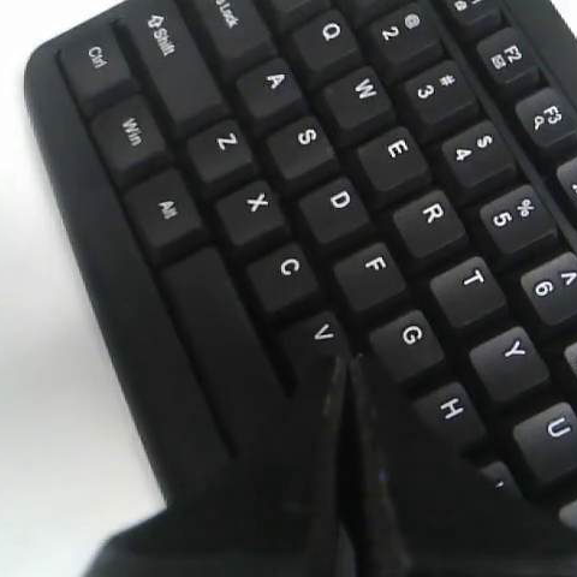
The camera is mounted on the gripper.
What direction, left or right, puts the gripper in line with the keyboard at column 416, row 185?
Right.

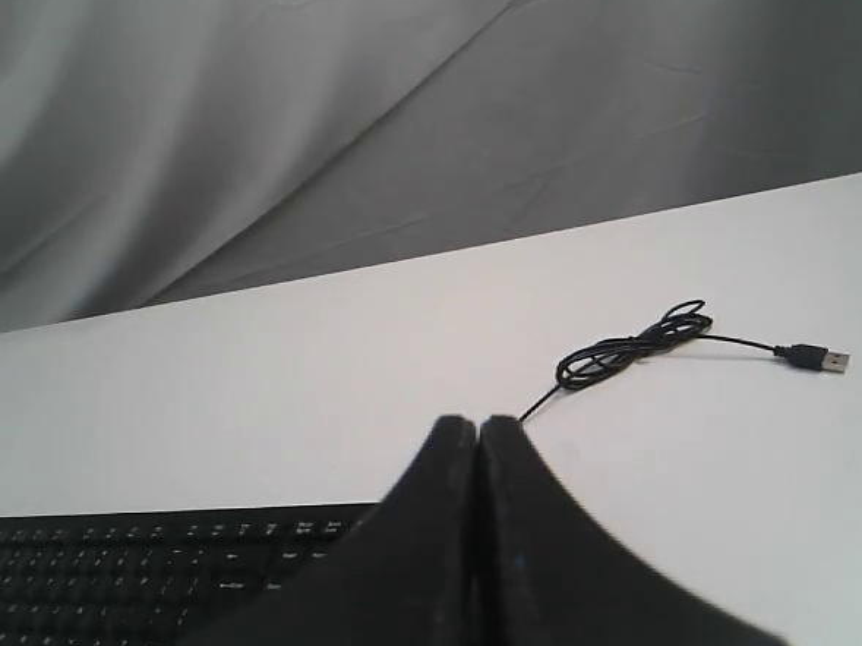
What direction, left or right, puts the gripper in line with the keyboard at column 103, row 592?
Left.

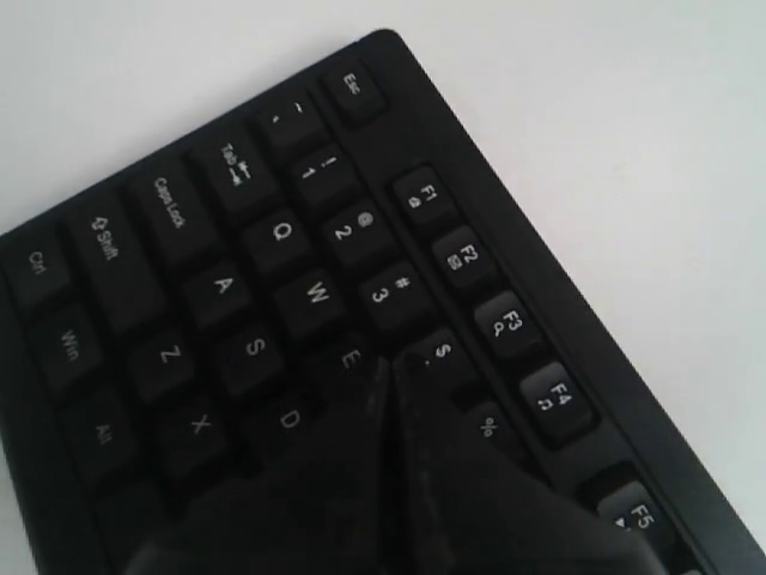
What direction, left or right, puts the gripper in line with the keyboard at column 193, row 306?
Left.

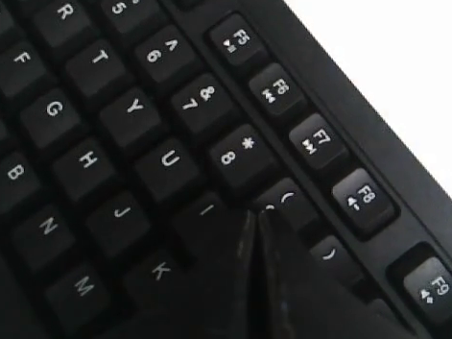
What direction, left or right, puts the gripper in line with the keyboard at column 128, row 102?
Left.

